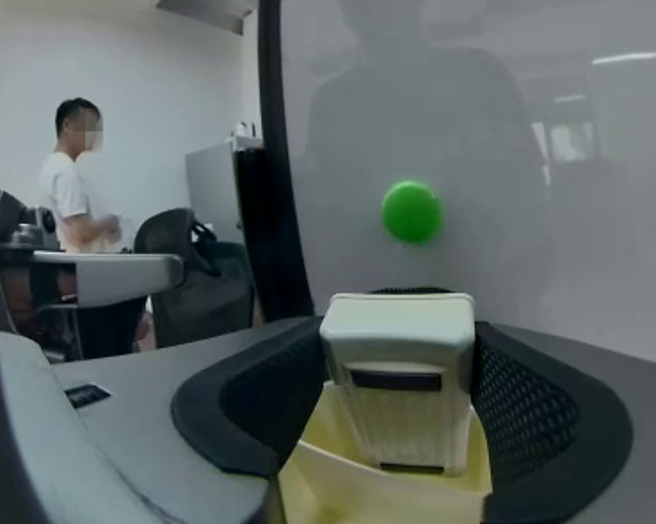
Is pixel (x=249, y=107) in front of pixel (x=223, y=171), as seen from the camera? no
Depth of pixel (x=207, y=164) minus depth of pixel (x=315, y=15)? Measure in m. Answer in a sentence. Pixel (x=207, y=164) sits 2.01 meters further back.
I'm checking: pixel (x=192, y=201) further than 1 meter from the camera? yes
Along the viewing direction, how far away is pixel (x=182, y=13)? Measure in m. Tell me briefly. About 1.98 meters.
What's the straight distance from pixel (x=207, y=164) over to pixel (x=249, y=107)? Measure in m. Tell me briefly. Roughly 1.02 meters.
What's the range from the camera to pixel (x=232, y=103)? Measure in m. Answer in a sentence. It's about 2.63 meters away.
